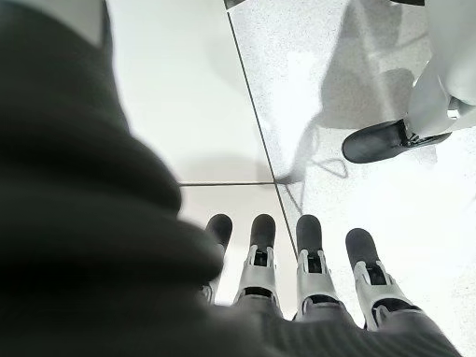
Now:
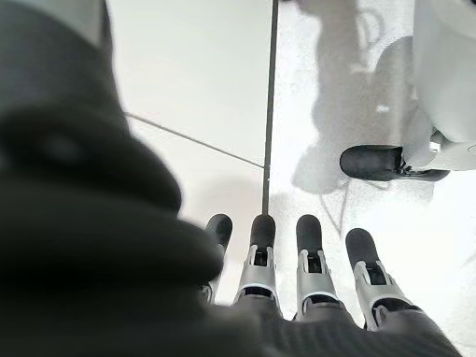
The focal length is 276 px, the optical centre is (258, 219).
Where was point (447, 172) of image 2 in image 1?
[451, 129]
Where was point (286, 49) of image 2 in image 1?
[253, 62]
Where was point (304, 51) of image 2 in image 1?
[272, 58]
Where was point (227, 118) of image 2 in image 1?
[231, 148]
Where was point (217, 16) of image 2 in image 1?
[192, 53]
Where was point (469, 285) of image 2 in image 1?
out of view
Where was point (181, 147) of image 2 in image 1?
[207, 193]
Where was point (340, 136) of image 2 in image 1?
[333, 127]
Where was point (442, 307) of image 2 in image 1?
out of view
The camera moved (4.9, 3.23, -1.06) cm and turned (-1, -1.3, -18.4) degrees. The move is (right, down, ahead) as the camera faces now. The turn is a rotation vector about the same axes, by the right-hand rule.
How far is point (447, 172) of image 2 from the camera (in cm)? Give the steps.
Same point in image 1: (451, 129)
Lens distortion: small
With the camera's turn undone = (451, 129) rotated by (1, 1.3, 18.4) degrees = (481, 190)
Disparity in x = 481 - 447 = 34 px
Pixels from centre = 481 - 258 = 223 px
Depth = (focal length * move right - pixels from centre * move ahead) / disparity = (276 * 4.9 - 223 * (-1.06)) / 34 = (1352.4 - (-236.38)) / 34 = 1588.78 / 34 = 46.7 cm
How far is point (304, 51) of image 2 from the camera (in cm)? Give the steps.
Same point in image 1: (272, 58)
Lens distortion: small
With the camera's turn undone = (272, 58) rotated by (1, 1.3, 18.4) degrees = (330, 65)
Disparity in x = 330 - 304 = 26 px
Pixels from centre = 330 - 258 = 72 px
Depth = (focal length * move right - pixels from centre * move ahead) / disparity = (276 * 4.9 - 72 * (-1.06)) / 26 = (1352.4 - (-76.32)) / 26 = 1428.72 / 26 = 55.0 cm
